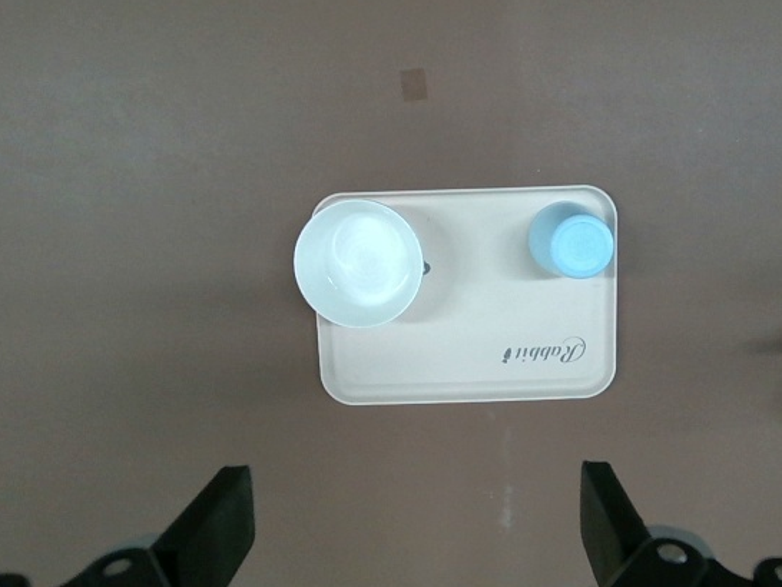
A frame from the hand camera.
1. Suppose you trimmed away the left half of the picture. Would most of the cup remain? Answer in JSON.
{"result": "yes"}
2. If I push the cup from its right side, will it move toward the centre or away from the centre of the photo? Answer in JSON.
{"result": "toward the centre"}
